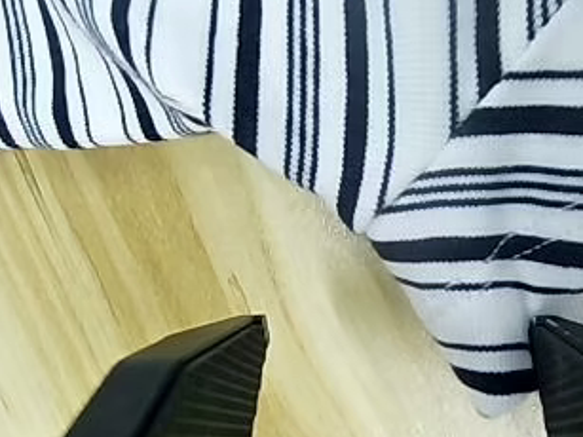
Find the distance between the point at [37, 253] and the camera. In m, please. around 0.155 m
Ranking the point at [185, 304] and the point at [397, 211] by distance from the camera, which comes out farther? the point at [185, 304]
How far is it from the point at [564, 236] over to the point at [185, 304]? In m, please. around 0.087 m
Find the distance between the point at [564, 236] and the camera. In m, please. around 0.079 m
Does the point at [103, 318] or the point at [511, 141] sit farther from the camera? the point at [103, 318]
Estimate depth: the point at [337, 325]. In m, please. around 0.113 m
